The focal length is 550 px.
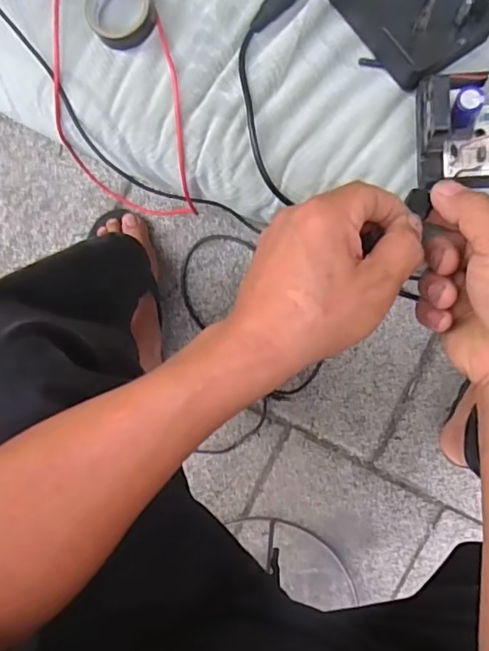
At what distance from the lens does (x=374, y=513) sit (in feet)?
2.656

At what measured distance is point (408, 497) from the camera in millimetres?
809

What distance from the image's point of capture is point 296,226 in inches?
12.25

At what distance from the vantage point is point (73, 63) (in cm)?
41.6

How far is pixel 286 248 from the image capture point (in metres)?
0.310

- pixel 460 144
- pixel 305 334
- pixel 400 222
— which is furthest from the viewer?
pixel 460 144

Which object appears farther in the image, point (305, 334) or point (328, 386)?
point (328, 386)

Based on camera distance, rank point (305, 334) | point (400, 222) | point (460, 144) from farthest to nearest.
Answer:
point (460, 144) > point (400, 222) > point (305, 334)

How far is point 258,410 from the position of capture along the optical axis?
819mm

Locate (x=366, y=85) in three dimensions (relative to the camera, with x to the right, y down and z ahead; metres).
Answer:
(0.091, -0.179, 0.408)

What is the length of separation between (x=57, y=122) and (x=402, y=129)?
0.890 ft

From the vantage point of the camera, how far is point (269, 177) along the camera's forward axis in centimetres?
41.4

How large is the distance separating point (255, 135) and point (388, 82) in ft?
0.347

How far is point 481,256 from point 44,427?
26.9cm

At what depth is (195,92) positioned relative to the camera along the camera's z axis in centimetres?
41.1

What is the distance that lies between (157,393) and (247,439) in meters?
0.553

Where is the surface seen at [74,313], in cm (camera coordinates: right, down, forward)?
(-15.9, -1.1, 51.0)

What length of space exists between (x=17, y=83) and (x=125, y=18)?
0.336 ft

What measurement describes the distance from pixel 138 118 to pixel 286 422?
52.3cm

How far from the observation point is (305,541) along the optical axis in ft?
2.712

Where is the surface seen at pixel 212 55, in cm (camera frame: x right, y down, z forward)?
(-2.4, -20.4, 41.1)

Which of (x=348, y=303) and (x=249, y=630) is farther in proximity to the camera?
(x=249, y=630)
